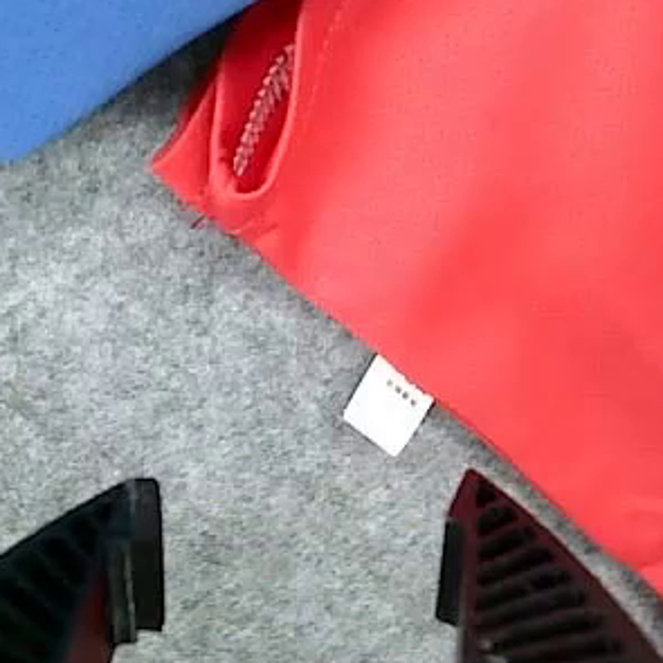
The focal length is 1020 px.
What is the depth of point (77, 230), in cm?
20.8
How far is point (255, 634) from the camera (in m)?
0.250
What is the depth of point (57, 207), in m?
0.206
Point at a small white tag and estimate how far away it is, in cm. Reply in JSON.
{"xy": [387, 410], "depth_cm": 22.5}
